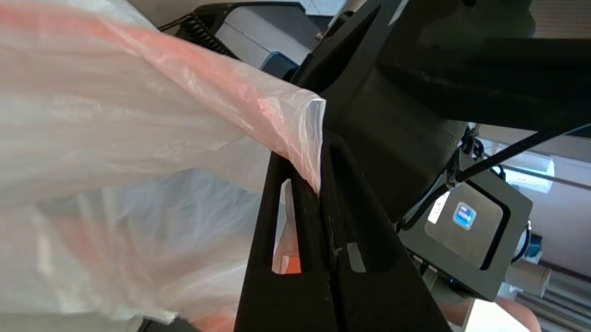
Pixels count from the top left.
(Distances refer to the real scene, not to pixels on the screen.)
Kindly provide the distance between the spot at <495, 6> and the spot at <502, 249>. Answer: 33.3 cm
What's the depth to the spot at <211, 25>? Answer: 55.4 cm
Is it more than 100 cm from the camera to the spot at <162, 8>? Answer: No
